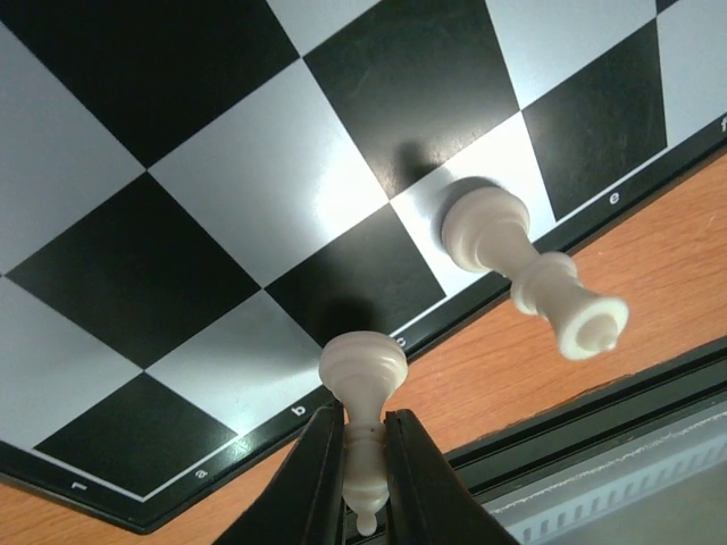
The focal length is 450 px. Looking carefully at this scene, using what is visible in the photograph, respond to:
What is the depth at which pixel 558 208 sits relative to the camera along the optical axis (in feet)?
0.341

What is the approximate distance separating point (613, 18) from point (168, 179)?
3.43 inches

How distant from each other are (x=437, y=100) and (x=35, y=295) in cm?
8.1

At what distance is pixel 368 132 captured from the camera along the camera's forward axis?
8.1 centimetres

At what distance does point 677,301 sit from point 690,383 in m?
0.069

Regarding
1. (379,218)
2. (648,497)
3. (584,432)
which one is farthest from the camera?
(648,497)

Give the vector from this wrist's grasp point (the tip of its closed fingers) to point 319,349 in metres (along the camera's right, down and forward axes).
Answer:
(-0.011, -0.017, 0.010)

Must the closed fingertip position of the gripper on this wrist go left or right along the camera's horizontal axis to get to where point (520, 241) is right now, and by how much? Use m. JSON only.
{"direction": "right", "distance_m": 0.030}

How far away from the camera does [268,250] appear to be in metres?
0.087

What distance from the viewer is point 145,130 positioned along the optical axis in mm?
70

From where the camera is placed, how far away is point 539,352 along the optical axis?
0.525ft

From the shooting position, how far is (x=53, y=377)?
0.291 ft

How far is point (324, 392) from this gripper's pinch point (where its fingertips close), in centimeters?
2.2

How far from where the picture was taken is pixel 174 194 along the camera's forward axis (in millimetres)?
77

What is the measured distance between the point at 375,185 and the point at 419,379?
0.272ft

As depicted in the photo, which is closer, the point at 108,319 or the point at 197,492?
the point at 108,319

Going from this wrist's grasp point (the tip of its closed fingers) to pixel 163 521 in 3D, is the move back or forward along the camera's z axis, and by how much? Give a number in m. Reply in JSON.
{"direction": "forward", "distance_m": 0.028}

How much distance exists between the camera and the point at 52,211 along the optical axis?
0.237ft

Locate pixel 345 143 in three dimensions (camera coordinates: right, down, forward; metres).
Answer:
(-0.003, -0.024, 0.081)

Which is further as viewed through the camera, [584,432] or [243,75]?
[584,432]

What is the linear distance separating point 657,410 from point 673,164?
0.161 metres

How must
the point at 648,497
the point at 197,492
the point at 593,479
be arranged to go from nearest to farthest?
the point at 197,492 < the point at 593,479 < the point at 648,497

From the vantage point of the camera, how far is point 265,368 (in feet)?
0.339

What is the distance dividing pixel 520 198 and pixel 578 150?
0.016 m

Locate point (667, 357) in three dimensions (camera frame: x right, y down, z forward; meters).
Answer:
(0.132, 0.036, 0.189)

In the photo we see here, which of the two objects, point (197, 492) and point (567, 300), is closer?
point (567, 300)

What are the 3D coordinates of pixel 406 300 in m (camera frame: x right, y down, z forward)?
(0.011, 0.006, 0.105)
